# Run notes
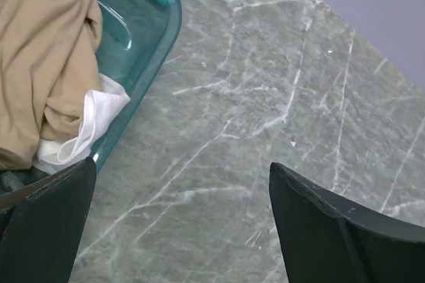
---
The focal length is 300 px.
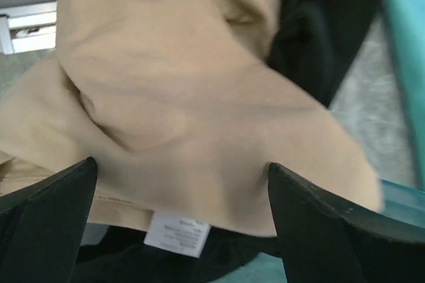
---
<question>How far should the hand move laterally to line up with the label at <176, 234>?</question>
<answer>Left: 0.003 m.</answer>
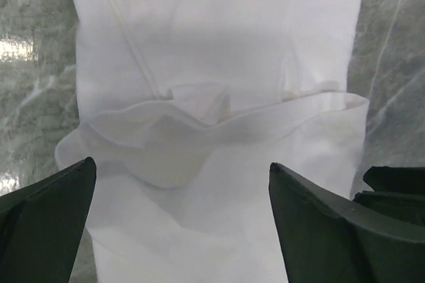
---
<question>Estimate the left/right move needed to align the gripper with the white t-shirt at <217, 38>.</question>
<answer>Right: 0.023 m.</answer>
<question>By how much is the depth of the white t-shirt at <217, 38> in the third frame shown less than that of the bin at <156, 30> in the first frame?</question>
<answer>0.178 m.</answer>
